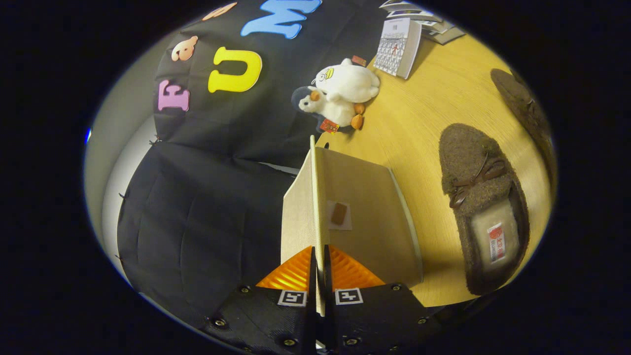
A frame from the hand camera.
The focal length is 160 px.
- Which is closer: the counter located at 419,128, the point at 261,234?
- Between the point at 261,234 and the counter located at 419,128, the nearer to the camera turns out to be the counter located at 419,128.
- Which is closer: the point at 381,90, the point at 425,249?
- Between the point at 425,249 and the point at 381,90, the nearer to the camera turns out to be the point at 425,249.
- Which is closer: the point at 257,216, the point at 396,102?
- Between the point at 396,102 and the point at 257,216, the nearer to the camera turns out to be the point at 396,102.
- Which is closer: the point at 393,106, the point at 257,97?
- Between the point at 257,97 and the point at 393,106, the nearer to the camera turns out to be the point at 393,106.
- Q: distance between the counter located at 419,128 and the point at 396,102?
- A string stretched from the counter located at 419,128 to the point at 396,102 would measure 11.7 cm.
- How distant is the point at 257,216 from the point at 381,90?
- The actual distance between the point at 381,90 and the point at 257,216 is close to 96.2 cm.
